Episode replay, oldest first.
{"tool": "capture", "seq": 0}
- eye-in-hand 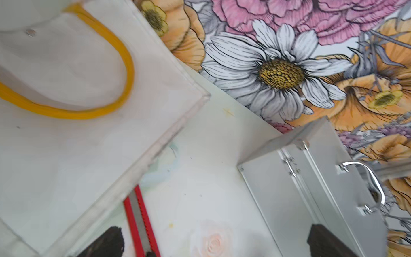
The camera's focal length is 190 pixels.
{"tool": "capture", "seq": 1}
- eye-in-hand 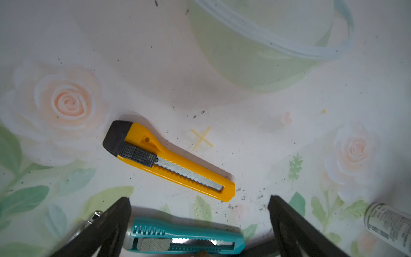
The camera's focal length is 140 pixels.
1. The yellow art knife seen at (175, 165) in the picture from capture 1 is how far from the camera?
159 millimeters
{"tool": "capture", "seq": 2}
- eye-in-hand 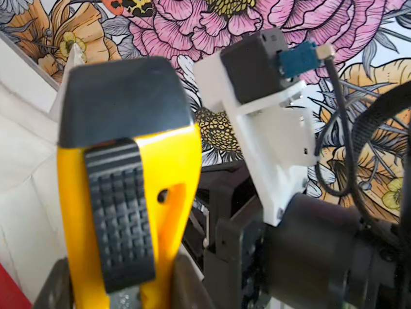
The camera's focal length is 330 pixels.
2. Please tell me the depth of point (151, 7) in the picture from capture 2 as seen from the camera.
475 millimeters
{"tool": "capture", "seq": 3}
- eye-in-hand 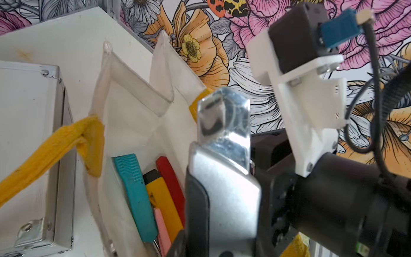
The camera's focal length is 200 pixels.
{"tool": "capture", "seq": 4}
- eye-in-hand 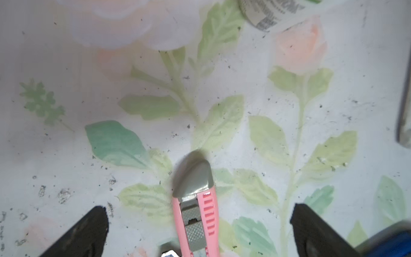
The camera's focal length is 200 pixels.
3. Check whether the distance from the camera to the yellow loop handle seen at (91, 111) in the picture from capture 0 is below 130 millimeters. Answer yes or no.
no
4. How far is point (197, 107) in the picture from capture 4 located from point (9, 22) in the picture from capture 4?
141 millimeters
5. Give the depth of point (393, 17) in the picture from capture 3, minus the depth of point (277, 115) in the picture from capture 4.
129 millimeters
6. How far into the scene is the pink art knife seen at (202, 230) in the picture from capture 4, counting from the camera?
164 millimeters
